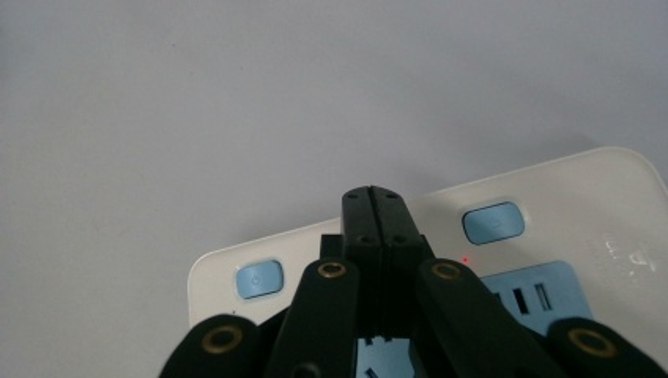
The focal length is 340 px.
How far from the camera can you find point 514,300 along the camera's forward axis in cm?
10.0

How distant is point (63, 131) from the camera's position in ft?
0.716

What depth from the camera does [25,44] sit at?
0.834 feet

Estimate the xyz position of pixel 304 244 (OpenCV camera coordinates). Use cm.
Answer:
(-1.0, 2.0, 12.3)

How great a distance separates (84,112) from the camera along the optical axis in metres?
0.217

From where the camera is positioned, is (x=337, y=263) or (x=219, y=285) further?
(x=219, y=285)

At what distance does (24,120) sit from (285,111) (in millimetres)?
196

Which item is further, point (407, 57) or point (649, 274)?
point (407, 57)

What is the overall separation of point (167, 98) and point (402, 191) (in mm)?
147

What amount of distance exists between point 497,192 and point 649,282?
45 mm

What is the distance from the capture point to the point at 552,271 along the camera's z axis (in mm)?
99

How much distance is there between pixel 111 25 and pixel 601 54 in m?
0.283

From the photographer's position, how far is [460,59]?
155mm

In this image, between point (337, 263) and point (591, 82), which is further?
point (591, 82)

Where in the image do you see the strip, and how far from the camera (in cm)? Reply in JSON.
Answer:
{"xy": [583, 189], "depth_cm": 10.3}

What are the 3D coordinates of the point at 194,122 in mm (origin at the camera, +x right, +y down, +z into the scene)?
(-77, -38, 189)

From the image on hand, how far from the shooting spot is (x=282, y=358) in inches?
1.93

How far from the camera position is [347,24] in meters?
0.177
